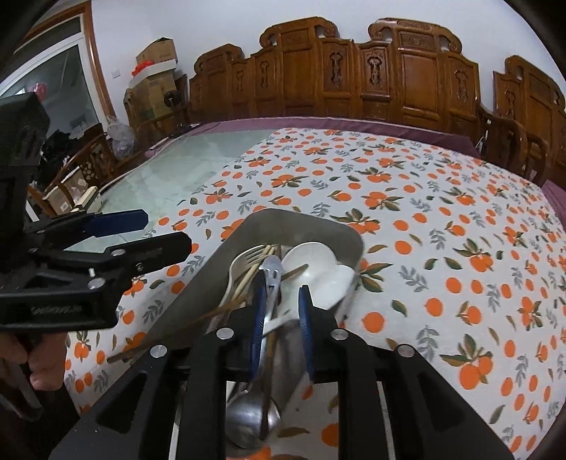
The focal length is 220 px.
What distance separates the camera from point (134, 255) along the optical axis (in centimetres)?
9.2

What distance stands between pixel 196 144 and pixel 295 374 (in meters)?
0.787

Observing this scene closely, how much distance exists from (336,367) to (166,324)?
0.147 m

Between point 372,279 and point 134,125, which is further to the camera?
point 134,125

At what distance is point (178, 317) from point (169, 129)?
6.041 feet

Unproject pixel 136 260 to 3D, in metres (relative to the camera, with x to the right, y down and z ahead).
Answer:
(-0.074, 0.011, 0.093)

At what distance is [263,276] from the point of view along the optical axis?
162 mm

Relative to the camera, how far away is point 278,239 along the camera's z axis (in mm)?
250

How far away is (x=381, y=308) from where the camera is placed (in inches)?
7.19

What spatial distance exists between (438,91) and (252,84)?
1160 mm

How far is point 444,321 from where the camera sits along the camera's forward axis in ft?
0.507

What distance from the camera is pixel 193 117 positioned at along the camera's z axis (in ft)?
5.238

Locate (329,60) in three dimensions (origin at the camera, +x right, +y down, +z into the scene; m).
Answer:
(0.267, -1.007, 0.901)

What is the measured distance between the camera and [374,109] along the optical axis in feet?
3.052

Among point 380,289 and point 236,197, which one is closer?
point 380,289

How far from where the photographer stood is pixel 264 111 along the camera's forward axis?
127.0 cm

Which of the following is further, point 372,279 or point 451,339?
point 372,279
